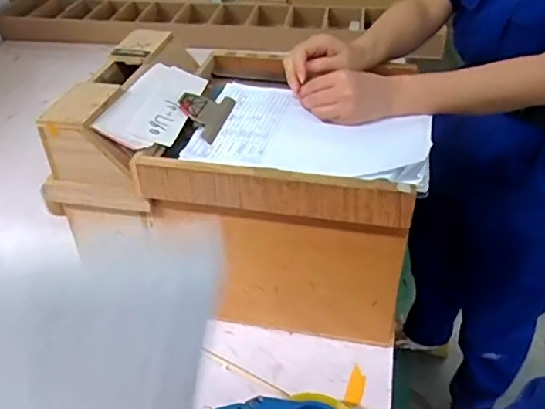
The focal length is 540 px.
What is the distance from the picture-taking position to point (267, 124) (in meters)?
0.705

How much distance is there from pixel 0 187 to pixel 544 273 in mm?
1123

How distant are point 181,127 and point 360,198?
25.0cm

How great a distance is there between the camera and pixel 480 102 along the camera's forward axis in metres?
0.758

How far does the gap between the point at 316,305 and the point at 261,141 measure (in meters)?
0.238

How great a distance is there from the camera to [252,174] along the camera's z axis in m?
0.606

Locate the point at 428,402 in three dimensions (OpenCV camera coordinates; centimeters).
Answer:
(45.1, 57.1, 155.5)

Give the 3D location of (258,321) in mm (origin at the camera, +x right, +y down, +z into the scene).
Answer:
(-20, 168, 774)

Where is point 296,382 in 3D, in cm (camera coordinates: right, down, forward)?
(3.2, 23.7, 71.8)

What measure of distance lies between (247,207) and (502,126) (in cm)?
52.5

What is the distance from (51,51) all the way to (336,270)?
3.943 feet

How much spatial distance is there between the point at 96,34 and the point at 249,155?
3.493 feet

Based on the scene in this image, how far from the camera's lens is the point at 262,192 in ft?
2.019

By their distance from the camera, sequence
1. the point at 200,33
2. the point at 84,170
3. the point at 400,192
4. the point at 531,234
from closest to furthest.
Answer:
1. the point at 400,192
2. the point at 84,170
3. the point at 531,234
4. the point at 200,33

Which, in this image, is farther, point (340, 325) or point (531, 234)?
point (531, 234)

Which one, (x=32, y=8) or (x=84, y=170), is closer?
(x=84, y=170)

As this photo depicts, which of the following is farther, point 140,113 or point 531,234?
point 531,234

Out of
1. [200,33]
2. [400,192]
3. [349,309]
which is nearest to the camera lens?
[400,192]

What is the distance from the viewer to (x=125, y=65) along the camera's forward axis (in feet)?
2.538

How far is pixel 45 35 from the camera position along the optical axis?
1555mm

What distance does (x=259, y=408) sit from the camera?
0.622 meters

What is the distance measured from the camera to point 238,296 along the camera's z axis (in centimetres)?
75.7

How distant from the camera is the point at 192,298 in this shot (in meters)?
0.774
